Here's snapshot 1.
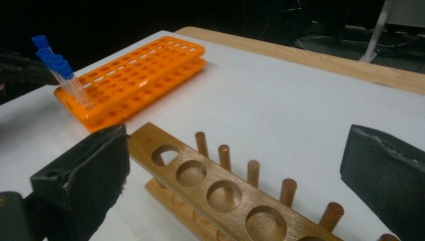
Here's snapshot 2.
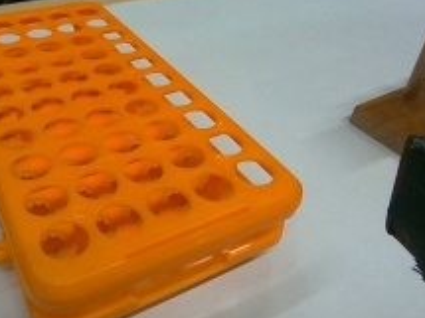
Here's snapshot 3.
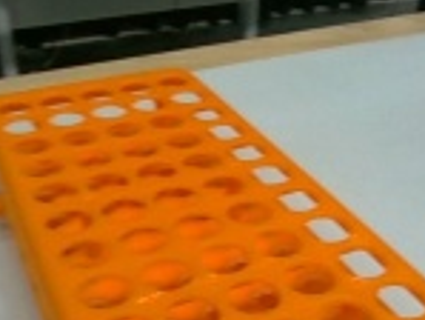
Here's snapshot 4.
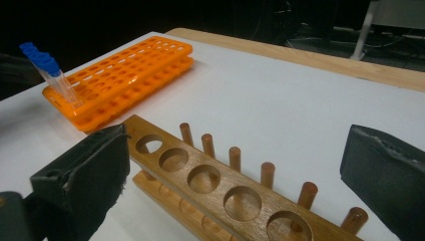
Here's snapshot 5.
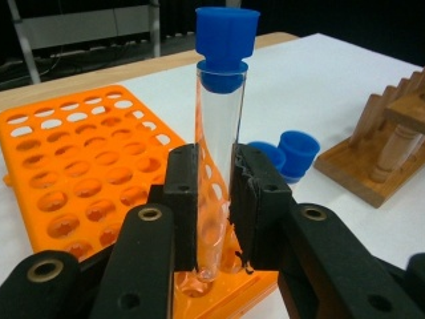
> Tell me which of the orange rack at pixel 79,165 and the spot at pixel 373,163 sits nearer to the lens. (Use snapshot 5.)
The orange rack at pixel 79,165.
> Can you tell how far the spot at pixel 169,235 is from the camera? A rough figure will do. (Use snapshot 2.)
17cm.
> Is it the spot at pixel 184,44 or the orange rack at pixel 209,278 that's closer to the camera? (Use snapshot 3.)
The orange rack at pixel 209,278.
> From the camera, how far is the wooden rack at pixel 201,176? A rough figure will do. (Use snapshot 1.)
16cm.
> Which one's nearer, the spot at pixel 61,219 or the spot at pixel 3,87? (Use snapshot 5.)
The spot at pixel 61,219.
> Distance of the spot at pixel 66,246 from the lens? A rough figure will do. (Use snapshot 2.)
16cm.
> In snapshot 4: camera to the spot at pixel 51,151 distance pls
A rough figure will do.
31cm.
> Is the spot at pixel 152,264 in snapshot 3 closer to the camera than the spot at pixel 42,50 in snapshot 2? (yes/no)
Yes.
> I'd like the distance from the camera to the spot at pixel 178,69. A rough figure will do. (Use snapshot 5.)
46cm.
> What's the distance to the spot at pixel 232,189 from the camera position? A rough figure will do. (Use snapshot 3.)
27cm.
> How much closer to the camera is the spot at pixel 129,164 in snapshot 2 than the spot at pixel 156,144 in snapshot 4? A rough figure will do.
10cm.
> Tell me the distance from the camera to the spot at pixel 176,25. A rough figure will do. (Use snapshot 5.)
237cm.
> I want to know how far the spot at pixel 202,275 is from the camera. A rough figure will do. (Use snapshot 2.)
20cm.
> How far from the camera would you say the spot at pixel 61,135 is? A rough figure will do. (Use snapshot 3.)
31cm.
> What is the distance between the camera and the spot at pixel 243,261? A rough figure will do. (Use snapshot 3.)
23cm.
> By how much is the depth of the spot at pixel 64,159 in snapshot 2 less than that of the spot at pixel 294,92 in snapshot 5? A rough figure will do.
24cm.
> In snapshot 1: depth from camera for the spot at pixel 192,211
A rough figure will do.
21cm.
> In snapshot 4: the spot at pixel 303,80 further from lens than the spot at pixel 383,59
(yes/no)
No.
